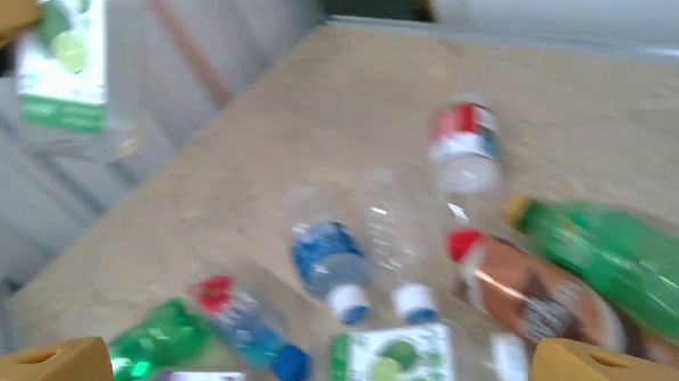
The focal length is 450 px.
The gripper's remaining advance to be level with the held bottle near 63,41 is 7.4 in.
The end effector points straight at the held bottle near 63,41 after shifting 5.6 in left and 1.6 in up.
